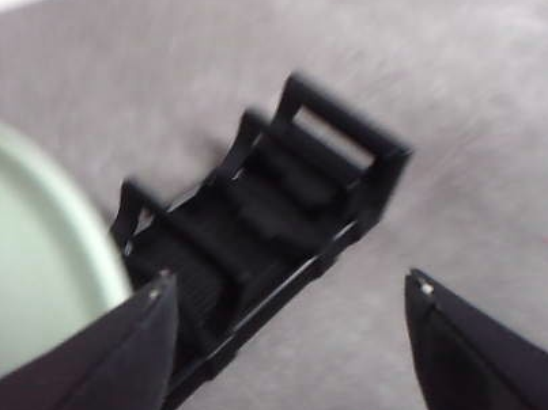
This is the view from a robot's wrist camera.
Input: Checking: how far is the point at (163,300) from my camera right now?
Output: About 11.8 centimetres
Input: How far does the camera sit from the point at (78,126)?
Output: About 51.9 centimetres
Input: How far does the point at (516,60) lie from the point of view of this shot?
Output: About 72.9 centimetres
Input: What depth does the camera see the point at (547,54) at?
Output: About 75.0 centimetres
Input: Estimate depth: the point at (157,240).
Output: About 42.9 centimetres
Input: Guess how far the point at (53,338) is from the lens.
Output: About 27.9 centimetres
